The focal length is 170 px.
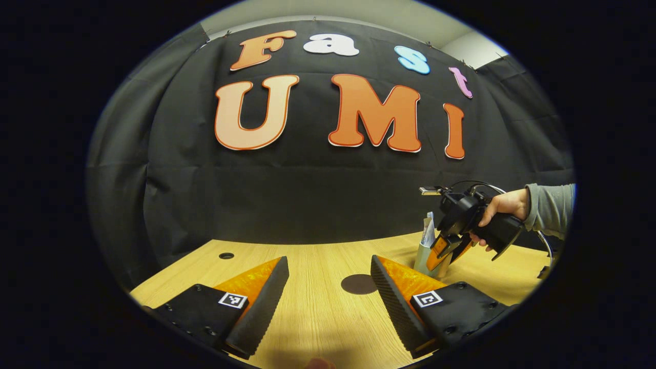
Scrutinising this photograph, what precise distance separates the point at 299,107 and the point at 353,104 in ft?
0.613

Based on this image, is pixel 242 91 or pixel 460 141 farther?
pixel 460 141

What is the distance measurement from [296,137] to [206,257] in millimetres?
550

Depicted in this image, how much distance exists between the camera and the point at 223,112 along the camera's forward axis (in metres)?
0.425

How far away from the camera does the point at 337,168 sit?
539 mm

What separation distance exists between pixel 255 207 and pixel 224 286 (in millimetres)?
485

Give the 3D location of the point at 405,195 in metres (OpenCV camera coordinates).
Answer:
(0.305, 0.027, 0.605)

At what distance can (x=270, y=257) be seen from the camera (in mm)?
471

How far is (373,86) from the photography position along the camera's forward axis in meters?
0.492

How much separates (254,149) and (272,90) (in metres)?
0.244

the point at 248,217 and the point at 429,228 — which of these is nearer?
the point at 429,228

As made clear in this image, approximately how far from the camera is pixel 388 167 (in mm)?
567

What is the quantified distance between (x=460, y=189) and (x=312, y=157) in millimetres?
720

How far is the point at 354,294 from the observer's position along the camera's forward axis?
0.311 m

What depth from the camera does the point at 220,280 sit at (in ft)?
0.965

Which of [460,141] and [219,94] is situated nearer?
[219,94]

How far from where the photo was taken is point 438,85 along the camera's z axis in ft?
1.703

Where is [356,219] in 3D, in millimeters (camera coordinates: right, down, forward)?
(104, 129, 590)

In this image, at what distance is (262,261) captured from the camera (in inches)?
17.28

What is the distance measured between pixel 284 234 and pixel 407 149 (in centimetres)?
58.3

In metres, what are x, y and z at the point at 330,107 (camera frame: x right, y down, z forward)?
(0.007, -0.309, 0.490)
